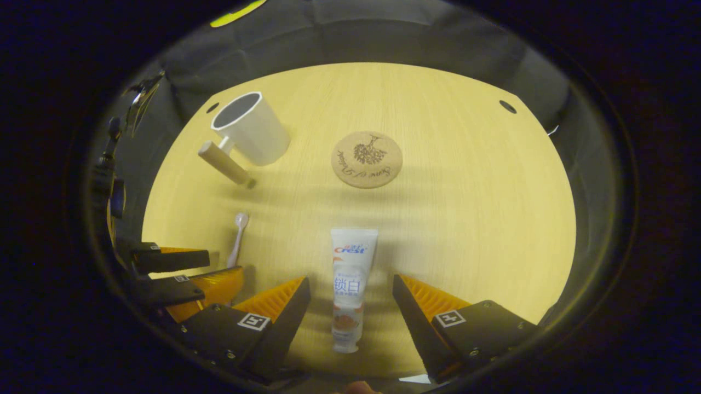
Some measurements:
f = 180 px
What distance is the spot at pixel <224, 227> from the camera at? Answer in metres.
Roughly 0.207 m.

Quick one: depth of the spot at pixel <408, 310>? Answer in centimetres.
The depth is 9.7 cm.

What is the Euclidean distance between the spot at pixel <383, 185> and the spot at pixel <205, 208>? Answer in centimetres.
About 29.1 cm, straight-line.

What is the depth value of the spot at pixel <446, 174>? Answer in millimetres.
Approximately 198 mm.

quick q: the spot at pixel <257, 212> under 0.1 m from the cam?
no

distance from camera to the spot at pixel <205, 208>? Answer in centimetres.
Roughly 22.4 cm.

